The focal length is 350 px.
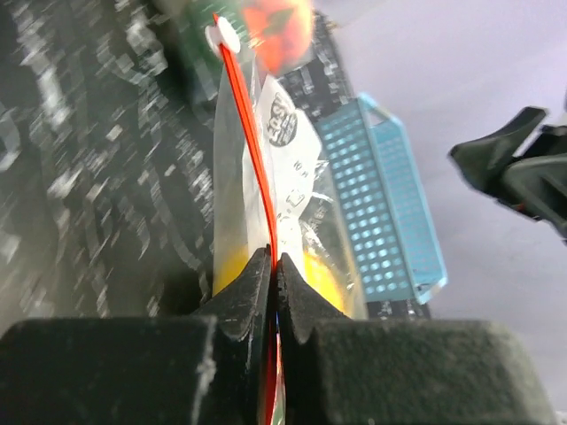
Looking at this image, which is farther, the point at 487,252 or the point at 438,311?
the point at 438,311

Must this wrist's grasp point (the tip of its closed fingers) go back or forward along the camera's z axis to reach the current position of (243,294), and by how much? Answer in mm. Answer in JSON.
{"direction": "back", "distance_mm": 55}

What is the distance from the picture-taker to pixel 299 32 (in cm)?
39.3

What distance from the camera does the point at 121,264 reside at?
8.62 inches

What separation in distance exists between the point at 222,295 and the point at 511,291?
80.1cm

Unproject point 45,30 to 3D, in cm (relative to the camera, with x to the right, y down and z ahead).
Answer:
(-14.9, -11.9, 22.1)

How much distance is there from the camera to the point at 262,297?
94mm

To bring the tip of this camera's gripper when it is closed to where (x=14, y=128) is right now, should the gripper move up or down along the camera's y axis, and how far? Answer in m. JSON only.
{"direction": "up", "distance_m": 0.067}

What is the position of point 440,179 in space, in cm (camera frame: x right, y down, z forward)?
(35.2, -7.6, 74.2)

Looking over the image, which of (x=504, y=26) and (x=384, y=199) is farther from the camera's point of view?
(x=504, y=26)

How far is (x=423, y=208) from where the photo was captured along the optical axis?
61.2 cm

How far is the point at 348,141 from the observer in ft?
1.574

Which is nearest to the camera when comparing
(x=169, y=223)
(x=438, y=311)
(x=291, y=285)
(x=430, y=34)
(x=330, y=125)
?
(x=291, y=285)

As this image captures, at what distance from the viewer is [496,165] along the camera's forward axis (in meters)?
0.346

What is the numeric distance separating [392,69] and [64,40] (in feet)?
2.285

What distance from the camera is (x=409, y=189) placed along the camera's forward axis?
0.624 meters

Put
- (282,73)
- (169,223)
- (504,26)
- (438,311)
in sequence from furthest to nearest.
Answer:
(438,311), (504,26), (282,73), (169,223)

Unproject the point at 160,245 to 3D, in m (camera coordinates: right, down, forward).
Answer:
(-0.083, 0.022, 0.246)

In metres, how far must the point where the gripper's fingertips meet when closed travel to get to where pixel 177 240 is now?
0.132

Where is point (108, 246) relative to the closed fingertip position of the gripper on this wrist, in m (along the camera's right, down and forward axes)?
(-0.104, 0.001, 0.066)

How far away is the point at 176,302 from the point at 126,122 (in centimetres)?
13.5

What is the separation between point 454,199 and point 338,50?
43.2cm

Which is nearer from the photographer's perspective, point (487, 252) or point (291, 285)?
point (291, 285)

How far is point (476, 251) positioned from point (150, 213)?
0.707m

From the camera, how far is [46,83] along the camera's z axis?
8.33 inches

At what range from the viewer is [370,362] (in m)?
0.031

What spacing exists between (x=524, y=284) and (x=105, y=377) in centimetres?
84.9
